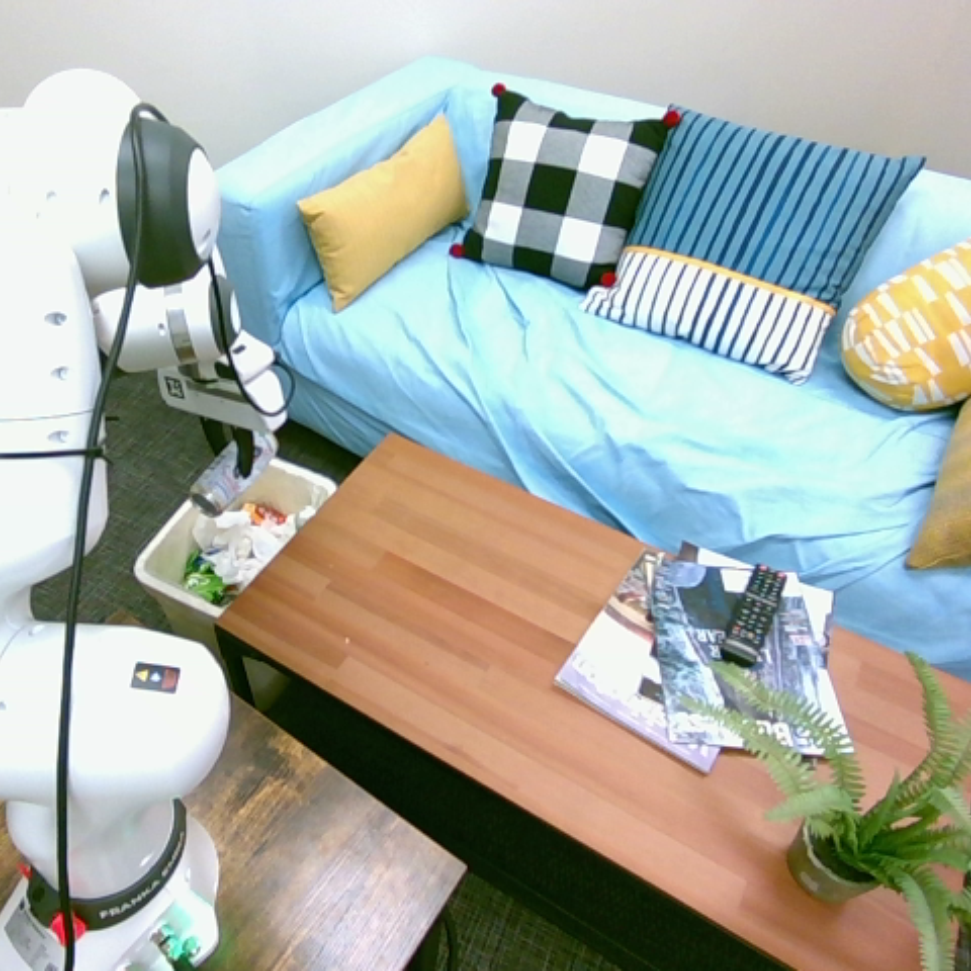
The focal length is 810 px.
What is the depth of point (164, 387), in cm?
111.0
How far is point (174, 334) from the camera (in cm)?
88.1
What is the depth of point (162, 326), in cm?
87.6
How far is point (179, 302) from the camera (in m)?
0.876
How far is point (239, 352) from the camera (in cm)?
100.1
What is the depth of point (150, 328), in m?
0.875
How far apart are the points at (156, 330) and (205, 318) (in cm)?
5.4
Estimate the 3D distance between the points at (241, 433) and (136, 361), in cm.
22.2
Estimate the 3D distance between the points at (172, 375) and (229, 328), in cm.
22.1
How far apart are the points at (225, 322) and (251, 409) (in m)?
0.160
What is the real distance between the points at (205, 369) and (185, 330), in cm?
12.5
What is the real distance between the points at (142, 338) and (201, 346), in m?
0.063
